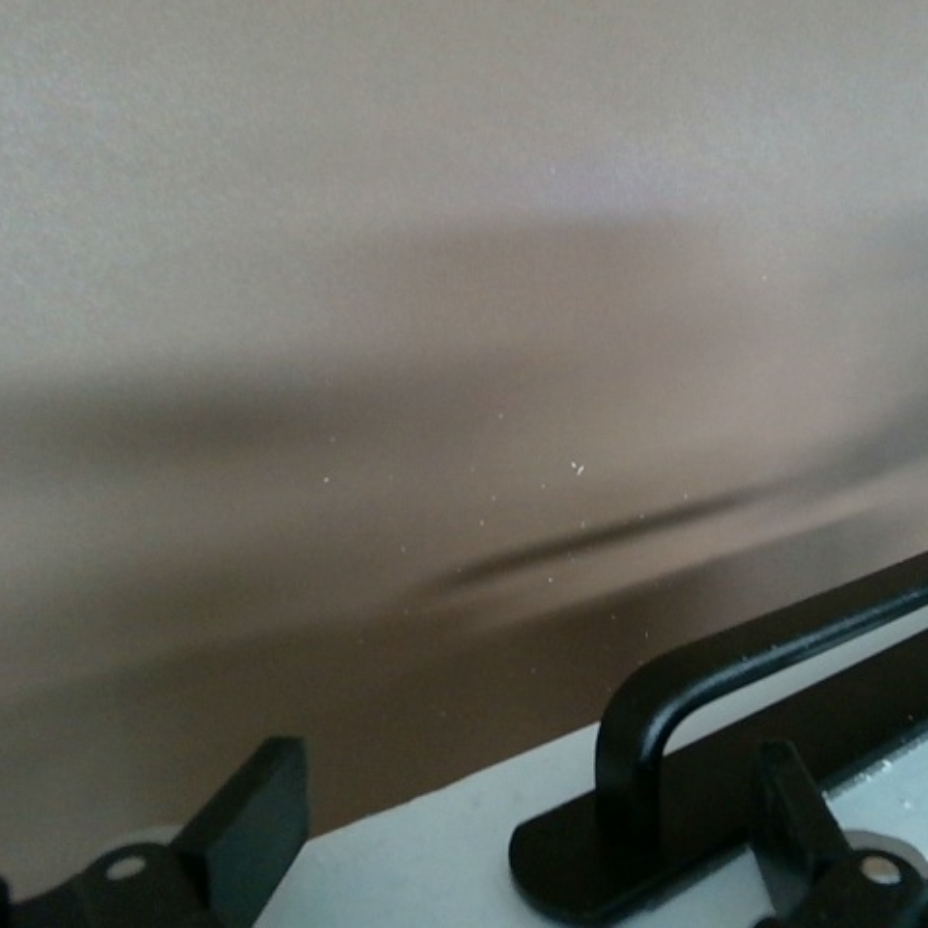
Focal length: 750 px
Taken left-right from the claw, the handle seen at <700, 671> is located 3.6 cm to the right.
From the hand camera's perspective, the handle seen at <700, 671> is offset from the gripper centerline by 2.3 cm up.
